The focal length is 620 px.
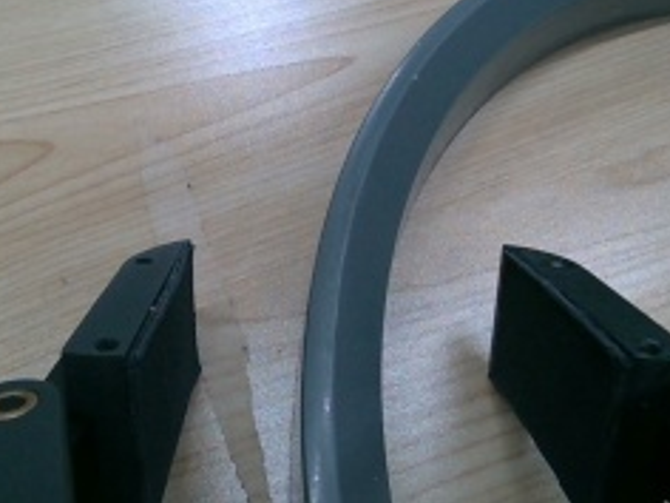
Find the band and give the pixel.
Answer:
[359,285]

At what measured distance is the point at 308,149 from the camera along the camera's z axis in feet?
0.440

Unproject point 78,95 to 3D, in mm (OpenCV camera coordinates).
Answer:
(-59, -36, 138)

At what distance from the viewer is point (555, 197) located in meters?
0.131

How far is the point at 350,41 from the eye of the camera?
0.153 m

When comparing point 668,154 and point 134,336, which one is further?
point 668,154

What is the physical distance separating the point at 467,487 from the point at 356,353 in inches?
1.41

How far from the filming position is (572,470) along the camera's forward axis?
0.255 feet

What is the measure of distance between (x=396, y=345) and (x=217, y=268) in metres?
0.037

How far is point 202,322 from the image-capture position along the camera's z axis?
4.40 inches

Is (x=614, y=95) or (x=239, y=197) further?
(x=614, y=95)

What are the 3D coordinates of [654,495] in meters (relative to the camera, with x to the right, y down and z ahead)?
(0.037, 0.028, 0.073)

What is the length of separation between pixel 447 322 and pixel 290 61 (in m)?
0.074

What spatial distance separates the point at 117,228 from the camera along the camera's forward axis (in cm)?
12.0

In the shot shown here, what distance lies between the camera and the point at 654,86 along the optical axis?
0.150 meters

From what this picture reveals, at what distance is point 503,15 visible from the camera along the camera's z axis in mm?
134

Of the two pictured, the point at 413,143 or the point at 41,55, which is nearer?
the point at 413,143

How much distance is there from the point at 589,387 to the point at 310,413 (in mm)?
33
